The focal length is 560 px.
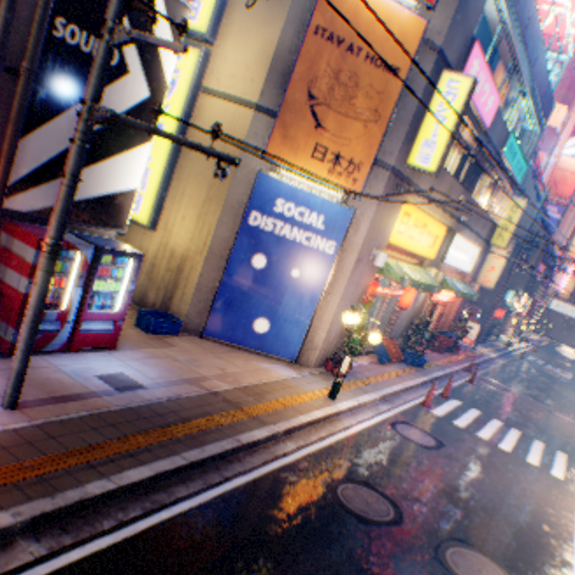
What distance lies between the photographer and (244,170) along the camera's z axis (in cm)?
1402

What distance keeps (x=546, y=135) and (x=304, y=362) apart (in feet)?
175

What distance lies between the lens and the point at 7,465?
657 centimetres

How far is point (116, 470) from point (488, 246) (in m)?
24.9

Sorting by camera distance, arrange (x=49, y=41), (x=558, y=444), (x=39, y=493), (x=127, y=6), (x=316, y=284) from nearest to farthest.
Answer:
(x=39, y=493) < (x=127, y=6) < (x=49, y=41) < (x=316, y=284) < (x=558, y=444)

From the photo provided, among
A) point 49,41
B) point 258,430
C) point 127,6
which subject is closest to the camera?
point 127,6

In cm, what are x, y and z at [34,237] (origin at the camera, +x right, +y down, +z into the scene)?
(-398, -73, 924)

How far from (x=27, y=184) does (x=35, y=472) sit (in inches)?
193

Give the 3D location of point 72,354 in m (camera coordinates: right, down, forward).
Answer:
(-3.95, 1.31, 10.52)

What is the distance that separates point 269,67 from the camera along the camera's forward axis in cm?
1365

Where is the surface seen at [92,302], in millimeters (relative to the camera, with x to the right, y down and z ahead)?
(-3632, 343, 10745)

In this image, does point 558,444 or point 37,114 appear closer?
point 37,114

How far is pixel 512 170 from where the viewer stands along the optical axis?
25810 millimetres

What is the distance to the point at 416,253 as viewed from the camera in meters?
19.6

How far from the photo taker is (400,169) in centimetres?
1531

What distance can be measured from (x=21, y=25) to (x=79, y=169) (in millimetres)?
2942

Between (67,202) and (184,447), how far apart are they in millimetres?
3872

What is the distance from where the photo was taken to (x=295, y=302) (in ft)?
48.6

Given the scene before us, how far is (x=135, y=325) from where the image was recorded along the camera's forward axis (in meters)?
13.6

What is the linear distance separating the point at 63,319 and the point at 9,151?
9.43 ft

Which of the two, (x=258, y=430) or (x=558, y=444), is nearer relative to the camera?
(x=258, y=430)

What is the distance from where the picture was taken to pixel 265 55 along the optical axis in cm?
1371

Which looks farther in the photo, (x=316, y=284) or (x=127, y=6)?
(x=316, y=284)
